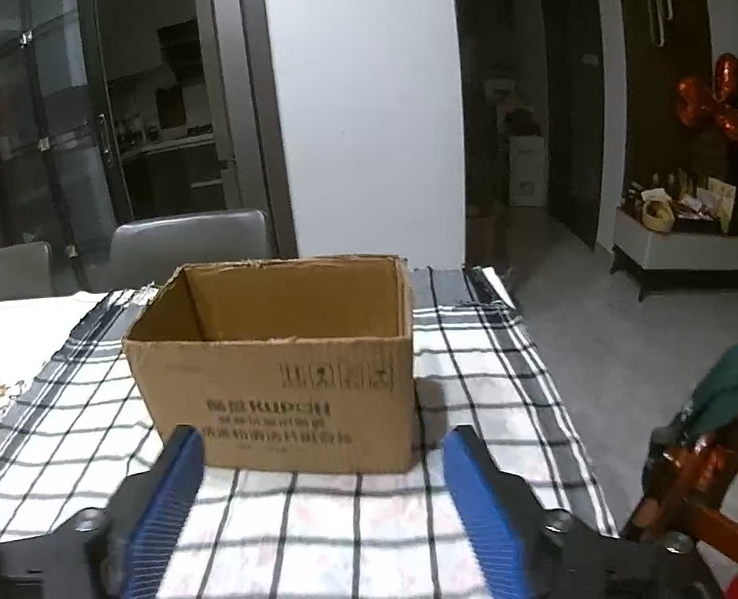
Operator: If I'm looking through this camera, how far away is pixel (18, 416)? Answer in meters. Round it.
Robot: About 0.44 meters from the camera.
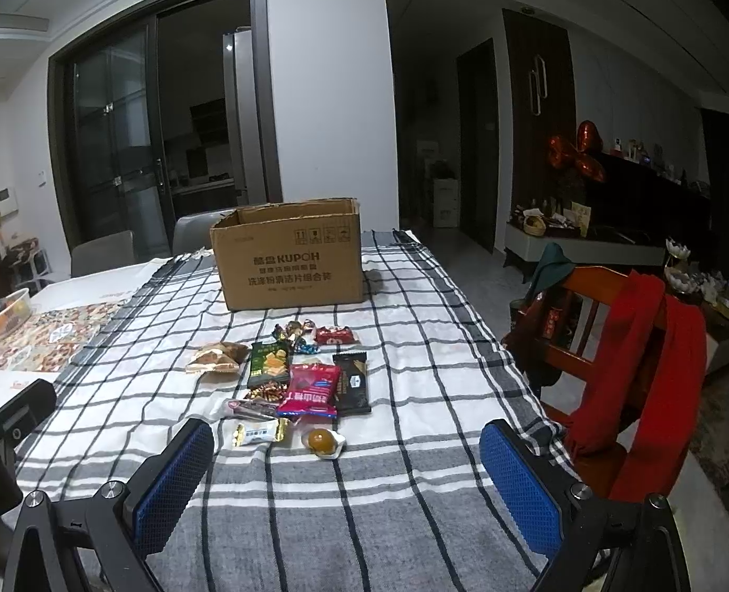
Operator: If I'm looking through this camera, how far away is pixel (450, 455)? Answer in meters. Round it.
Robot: About 0.26 meters from the camera.
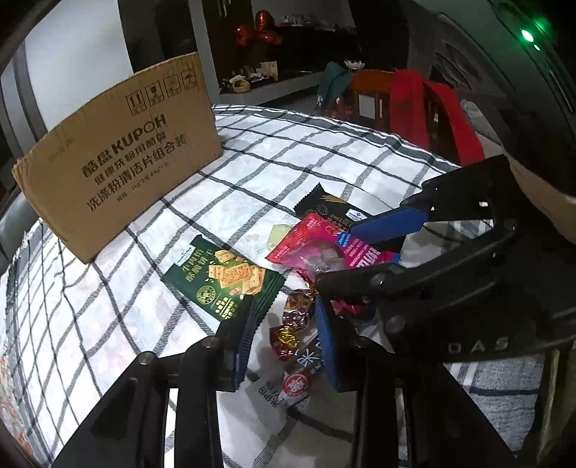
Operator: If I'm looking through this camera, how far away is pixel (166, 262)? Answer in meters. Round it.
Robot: About 0.18 meters from the camera.
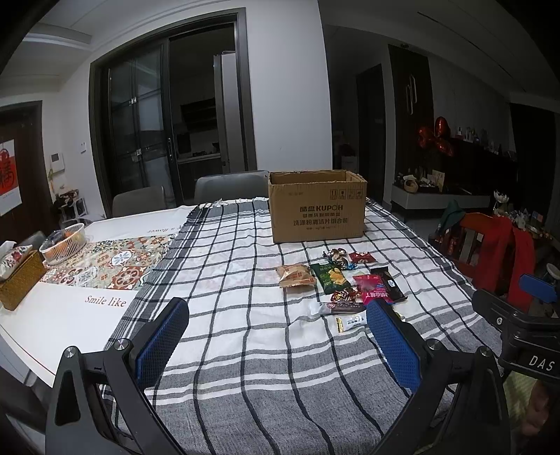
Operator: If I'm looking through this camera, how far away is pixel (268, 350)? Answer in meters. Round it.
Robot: About 0.27 meters from the camera.
